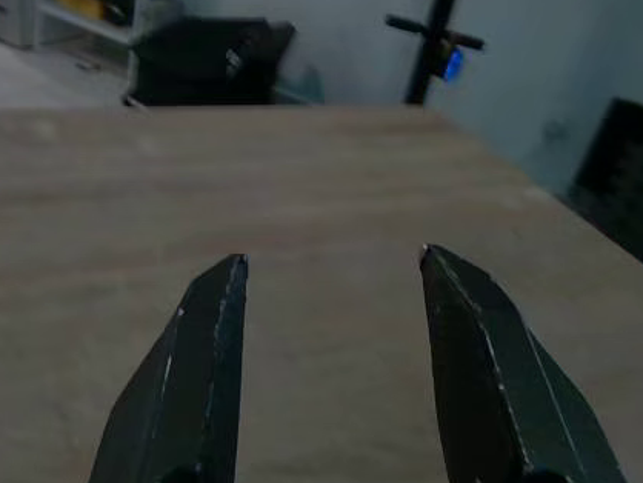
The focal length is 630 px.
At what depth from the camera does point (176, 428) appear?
0.07m

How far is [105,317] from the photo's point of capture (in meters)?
0.34

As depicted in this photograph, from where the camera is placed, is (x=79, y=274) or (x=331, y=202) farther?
(x=331, y=202)

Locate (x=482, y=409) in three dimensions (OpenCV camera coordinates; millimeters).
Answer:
(19, 20, 78)

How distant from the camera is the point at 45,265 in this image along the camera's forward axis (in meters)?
0.36

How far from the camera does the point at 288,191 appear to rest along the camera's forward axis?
49.4 centimetres

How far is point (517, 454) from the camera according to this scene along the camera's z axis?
0.228 ft

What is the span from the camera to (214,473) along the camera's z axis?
70 millimetres

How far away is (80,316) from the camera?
33.9 cm

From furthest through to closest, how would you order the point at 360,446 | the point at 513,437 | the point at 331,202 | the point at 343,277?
the point at 331,202
the point at 343,277
the point at 360,446
the point at 513,437

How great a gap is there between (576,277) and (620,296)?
3.2 cm

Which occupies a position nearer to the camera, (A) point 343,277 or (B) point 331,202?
(A) point 343,277

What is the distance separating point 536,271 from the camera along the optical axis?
1.592 feet

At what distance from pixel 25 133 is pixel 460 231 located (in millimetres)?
351

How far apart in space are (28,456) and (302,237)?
0.758 feet

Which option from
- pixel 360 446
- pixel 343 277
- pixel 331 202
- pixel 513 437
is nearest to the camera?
pixel 513 437

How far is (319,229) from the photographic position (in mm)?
461

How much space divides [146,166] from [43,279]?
0.15m

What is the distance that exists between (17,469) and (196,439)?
0.770 ft

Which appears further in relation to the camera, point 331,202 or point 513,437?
point 331,202

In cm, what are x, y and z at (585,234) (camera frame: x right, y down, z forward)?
(22.3, -0.7, 55.0)

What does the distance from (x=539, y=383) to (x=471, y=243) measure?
42.9 cm

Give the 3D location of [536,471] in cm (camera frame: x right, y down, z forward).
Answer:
(2.2, 2.3, 6.8)
